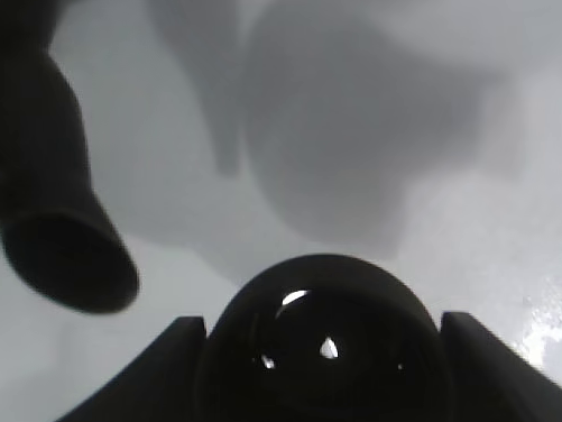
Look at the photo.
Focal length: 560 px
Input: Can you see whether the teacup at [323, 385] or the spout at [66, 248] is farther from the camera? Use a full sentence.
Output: As for the teacup at [323, 385] and the spout at [66, 248], the farther away is the teacup.
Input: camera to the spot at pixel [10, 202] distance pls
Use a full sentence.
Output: From where the picture was taken, the spot at pixel [10, 202] is about 9.1 cm away.
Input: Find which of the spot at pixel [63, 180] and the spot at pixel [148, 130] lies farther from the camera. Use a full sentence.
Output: Seen from the camera, of the spot at pixel [63, 180] and the spot at pixel [148, 130] the further one is the spot at pixel [148, 130].
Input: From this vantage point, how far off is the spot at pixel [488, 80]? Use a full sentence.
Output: The distance between the lens and the spot at pixel [488, 80] is 14.6 cm.
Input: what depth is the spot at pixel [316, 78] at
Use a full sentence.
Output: Looking through the camera, the spot at pixel [316, 78] is about 15.1 cm away.
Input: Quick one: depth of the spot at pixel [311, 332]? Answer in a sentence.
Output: The distance between the camera and the spot at pixel [311, 332] comes out to 11.9 cm.
